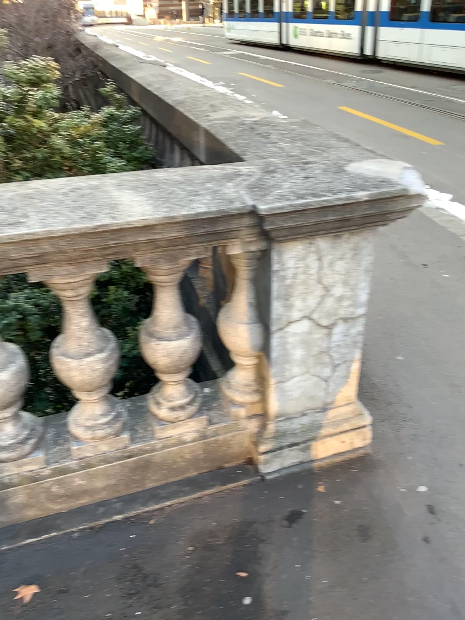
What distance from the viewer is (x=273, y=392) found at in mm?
1769

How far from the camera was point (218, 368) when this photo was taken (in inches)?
76.6

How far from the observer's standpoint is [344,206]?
53.1 inches

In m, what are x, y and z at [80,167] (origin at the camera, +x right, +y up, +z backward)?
(-0.82, 0.73, -2.77)

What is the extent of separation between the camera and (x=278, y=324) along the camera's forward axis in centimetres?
161

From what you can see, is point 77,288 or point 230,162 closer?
point 77,288

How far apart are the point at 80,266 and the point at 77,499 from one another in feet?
2.85

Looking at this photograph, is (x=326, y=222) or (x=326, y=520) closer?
(x=326, y=222)

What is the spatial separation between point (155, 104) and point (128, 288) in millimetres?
1088

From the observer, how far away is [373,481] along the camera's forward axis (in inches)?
72.7

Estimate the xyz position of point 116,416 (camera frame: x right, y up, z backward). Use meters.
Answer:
(-0.40, -0.39, -1.77)

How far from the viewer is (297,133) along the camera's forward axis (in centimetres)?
184

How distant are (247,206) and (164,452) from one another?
0.95 metres

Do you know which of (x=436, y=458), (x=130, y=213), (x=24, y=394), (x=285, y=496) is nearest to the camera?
(x=130, y=213)

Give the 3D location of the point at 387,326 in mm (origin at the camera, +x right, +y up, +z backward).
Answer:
(829, -126, -2725)

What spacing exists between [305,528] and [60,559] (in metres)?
0.79

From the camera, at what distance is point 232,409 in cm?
183

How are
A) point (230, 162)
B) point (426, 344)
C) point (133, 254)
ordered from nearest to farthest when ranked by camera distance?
point (133, 254) < point (230, 162) < point (426, 344)

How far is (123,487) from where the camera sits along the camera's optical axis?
179cm

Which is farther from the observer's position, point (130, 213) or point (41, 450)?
point (41, 450)

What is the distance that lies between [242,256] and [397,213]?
473 millimetres

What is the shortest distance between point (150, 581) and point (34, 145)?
7.19ft

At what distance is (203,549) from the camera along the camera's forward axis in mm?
1634
